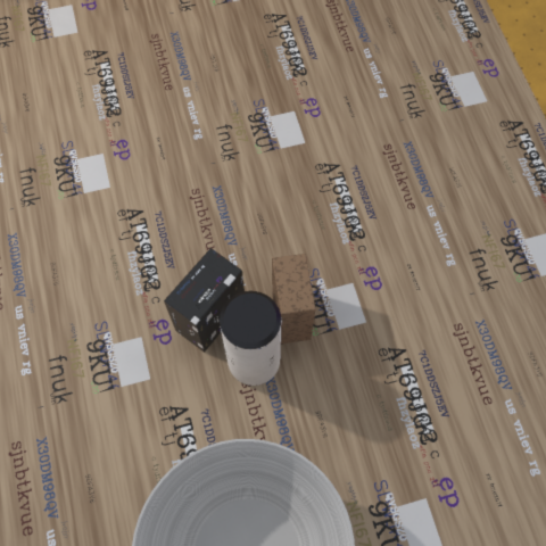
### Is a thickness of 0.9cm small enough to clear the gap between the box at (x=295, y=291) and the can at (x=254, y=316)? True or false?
False

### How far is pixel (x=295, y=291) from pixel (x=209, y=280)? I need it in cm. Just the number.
8.1

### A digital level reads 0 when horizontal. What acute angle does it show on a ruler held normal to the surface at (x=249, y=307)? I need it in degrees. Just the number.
90

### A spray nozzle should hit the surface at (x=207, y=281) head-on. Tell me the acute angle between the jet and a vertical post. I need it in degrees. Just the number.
0

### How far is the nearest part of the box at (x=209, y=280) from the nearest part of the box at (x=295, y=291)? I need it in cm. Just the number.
2.9

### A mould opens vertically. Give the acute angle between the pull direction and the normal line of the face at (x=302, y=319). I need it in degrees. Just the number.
90

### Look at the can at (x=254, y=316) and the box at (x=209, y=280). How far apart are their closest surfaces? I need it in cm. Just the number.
2.0

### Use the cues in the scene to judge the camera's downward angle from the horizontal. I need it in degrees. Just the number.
67

